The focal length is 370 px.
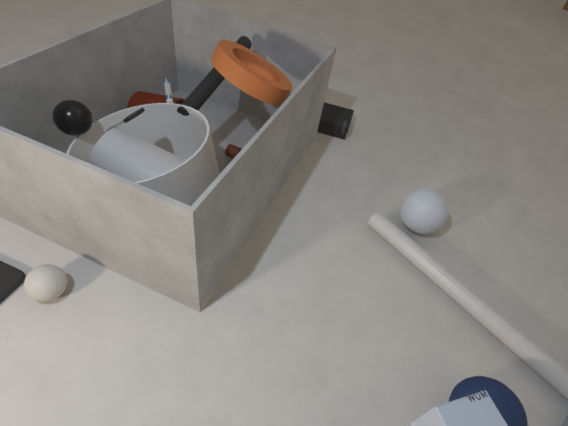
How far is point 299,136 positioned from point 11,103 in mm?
366

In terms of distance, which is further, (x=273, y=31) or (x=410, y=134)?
(x=410, y=134)

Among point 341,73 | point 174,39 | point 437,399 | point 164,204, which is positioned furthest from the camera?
point 341,73

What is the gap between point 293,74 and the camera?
0.62 metres

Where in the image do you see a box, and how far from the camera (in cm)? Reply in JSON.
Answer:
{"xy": [335, 121], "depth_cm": 68.9}

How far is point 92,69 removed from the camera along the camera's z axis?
1.721ft

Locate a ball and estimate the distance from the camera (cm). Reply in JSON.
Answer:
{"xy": [72, 117], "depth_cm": 43.2}

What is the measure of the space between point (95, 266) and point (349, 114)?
51.2 cm

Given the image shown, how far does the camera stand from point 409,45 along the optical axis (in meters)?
1.07

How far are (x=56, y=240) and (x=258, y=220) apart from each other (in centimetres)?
25.4

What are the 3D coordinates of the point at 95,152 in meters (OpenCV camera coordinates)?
(-0.217, -0.070, 0.425)

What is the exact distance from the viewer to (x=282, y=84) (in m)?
0.50

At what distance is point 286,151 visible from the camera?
517 millimetres

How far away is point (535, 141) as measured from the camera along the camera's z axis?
31.07 inches

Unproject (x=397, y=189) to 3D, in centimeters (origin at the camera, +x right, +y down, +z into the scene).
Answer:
(19.0, -4.0, 62.1)

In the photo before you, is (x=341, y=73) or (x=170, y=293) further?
(x=341, y=73)

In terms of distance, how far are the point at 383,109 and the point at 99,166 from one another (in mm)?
590

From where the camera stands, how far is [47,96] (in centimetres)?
47.4

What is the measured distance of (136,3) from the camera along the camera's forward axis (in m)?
1.01
